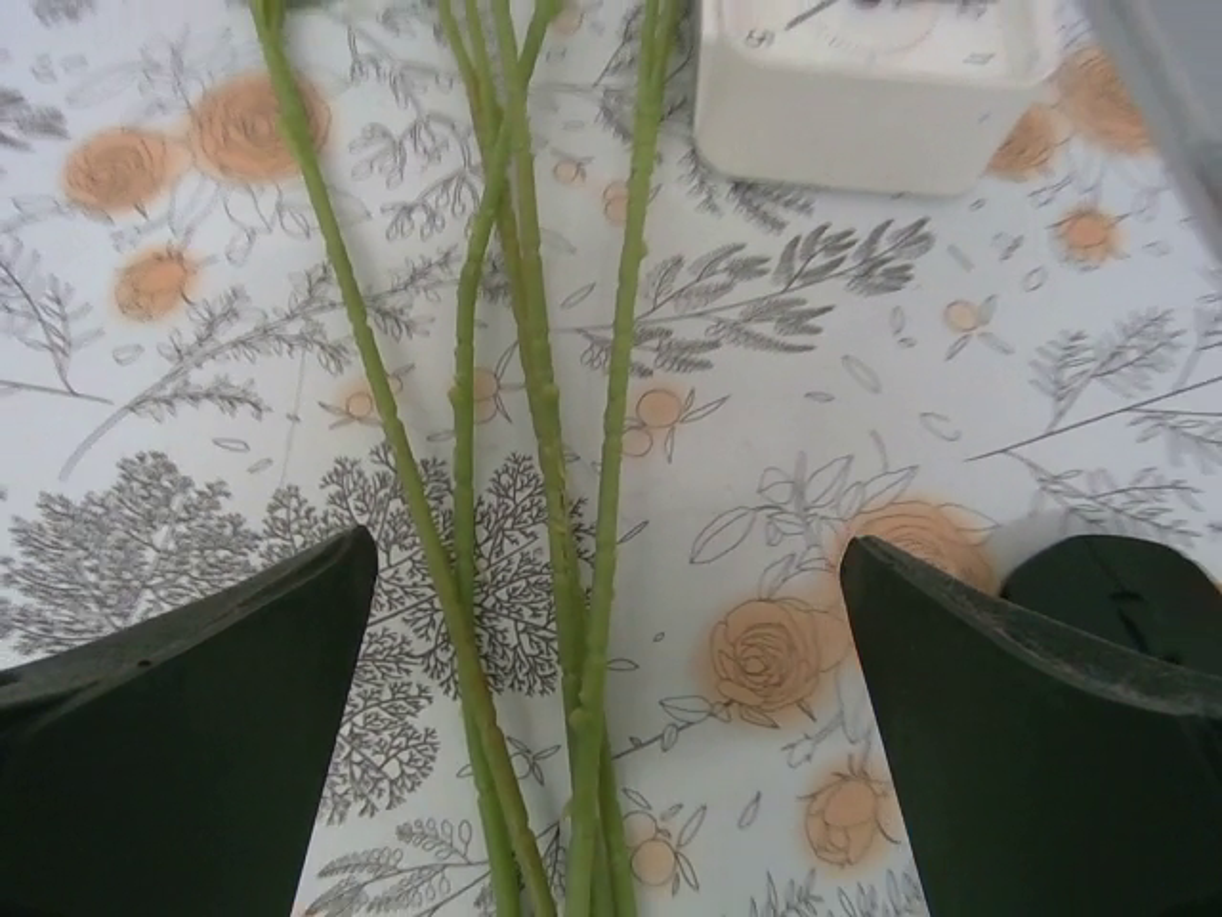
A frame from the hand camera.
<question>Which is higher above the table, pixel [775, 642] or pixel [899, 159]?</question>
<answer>Pixel [899, 159].</answer>
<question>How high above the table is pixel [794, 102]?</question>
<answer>Approximately 1.1 in.</answer>
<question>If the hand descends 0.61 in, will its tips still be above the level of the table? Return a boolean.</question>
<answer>True.</answer>
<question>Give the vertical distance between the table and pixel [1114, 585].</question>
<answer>Approximately 0.7 in.</answer>
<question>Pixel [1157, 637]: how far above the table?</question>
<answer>Approximately 0.9 in.</answer>
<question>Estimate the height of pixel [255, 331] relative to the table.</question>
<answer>Approximately 0.0 in.</answer>
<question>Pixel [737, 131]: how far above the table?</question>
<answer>Approximately 0.7 in.</answer>
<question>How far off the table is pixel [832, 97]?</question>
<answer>Approximately 1.3 in.</answer>
